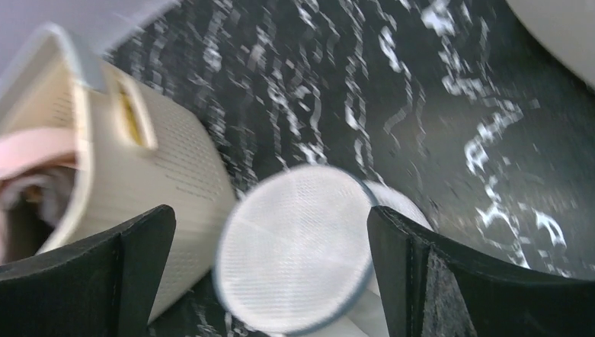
additional distance pixel (x=303, y=40) beyond pixel (x=211, y=215) = 82mm
the laundry bag at (x=292, y=247) to pixel (x=330, y=205) straight line = 51mm
the laundry bag at (x=292, y=247)/pixel (x=352, y=127) farther from lens = Pixel (x=352, y=127)
